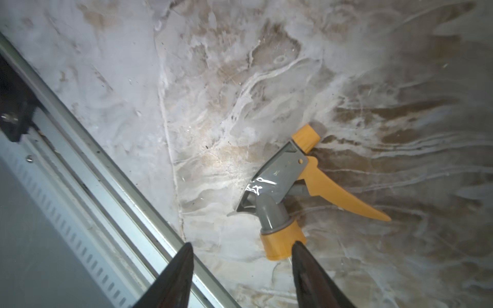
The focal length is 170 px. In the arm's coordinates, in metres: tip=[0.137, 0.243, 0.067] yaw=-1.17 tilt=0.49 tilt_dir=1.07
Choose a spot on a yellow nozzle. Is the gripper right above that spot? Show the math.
Yellow nozzle: at (283, 186)
Spot straight below the gripper: (257, 224)
Offset right in the image: about 0.017 m
Offset up in the image: about 0.027 m
Image right, in the arm's axes = (cos(yaw), sin(yaw)) = (cos(-1.17), sin(-1.17)) = (0.390, -0.921)
Image up, in the arm's axes = (-sin(yaw), cos(yaw)) = (0.921, 0.390)
Move = offset right * image right + offset up * image up = 0.017 * (0.390, -0.921) + 0.027 * (0.921, 0.390) = (0.031, -0.005) m
Goal = tip + move = (0.137, 0.243) + (0.031, -0.005) = (0.168, 0.238) m
Distance to move = sqrt(0.031^2 + (-0.005)^2) = 0.031 m
Lined up (within 0.02 m)? 0.031 >= 0.02, so no
